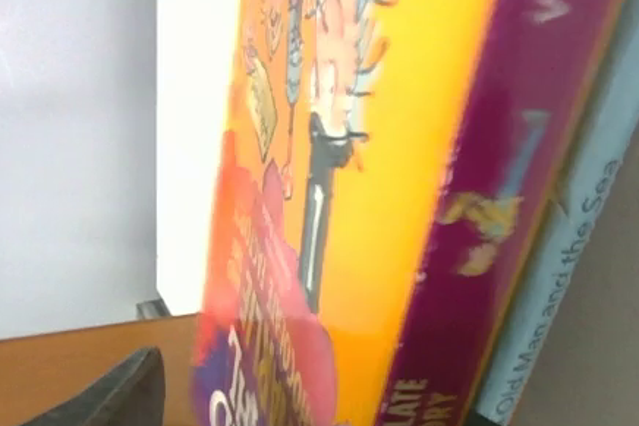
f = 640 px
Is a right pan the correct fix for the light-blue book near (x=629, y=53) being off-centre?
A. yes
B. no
A
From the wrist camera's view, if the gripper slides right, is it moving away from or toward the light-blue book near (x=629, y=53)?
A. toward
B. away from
A
